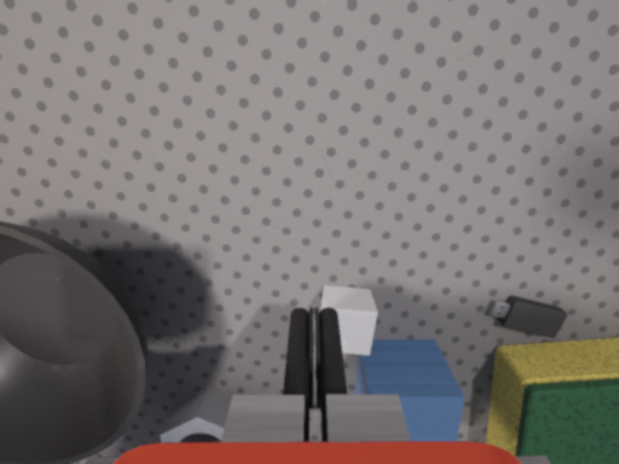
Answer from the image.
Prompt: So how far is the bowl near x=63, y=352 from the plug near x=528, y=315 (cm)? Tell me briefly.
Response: I get 22.5 centimeters.

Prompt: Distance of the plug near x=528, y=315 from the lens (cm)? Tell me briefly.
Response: It's about 17.6 centimeters away.

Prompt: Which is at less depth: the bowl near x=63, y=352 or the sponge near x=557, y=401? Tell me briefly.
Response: The sponge is closest.

